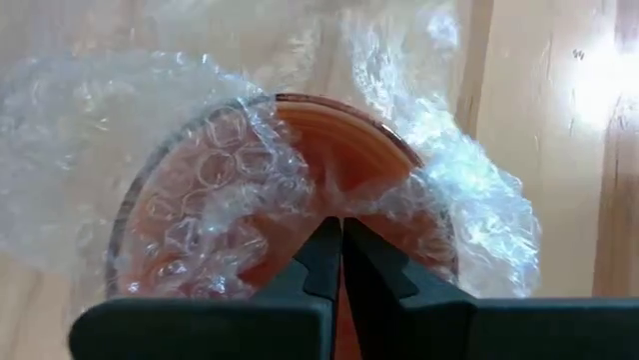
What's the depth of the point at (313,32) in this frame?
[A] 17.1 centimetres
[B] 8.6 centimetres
[A]
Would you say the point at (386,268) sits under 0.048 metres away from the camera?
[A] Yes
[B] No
[B]
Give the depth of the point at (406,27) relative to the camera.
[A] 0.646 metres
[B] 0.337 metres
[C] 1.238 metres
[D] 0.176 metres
[D]
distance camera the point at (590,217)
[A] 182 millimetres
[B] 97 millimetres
[A]
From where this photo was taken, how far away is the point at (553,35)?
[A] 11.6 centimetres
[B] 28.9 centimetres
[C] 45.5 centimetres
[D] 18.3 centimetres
[D]
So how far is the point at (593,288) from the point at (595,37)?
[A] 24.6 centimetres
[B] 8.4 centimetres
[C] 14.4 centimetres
[C]
